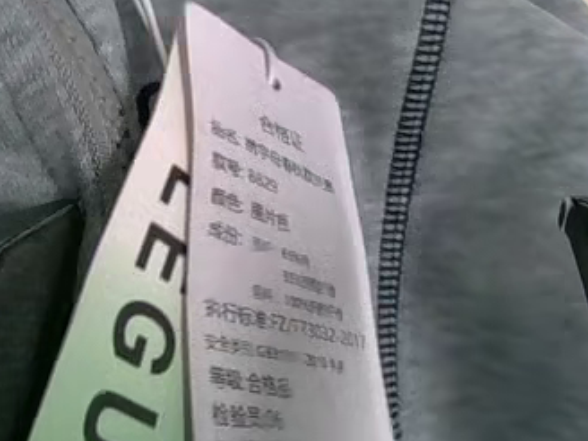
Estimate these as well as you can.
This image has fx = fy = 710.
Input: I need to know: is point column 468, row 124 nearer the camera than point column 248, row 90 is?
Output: no
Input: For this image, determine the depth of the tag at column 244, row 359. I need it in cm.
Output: ~9.9 cm
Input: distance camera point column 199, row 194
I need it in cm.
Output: ~10.2 cm
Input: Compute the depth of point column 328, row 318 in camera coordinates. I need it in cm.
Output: ~11.4 cm
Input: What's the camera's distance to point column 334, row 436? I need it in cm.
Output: ~10.6 cm
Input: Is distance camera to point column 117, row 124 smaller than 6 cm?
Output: no
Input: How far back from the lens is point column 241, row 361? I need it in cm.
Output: ~9.9 cm
